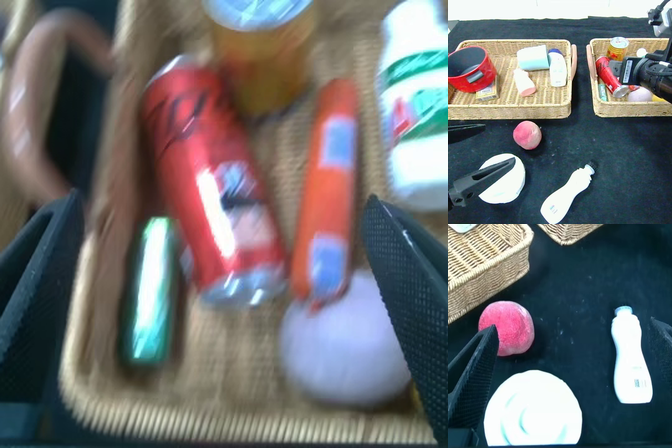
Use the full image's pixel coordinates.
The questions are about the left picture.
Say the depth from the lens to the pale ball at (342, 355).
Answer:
19.3 cm
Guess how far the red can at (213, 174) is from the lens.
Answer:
22.6 cm
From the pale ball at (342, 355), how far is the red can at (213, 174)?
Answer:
11.3 cm
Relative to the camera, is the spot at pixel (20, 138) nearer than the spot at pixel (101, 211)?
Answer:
yes
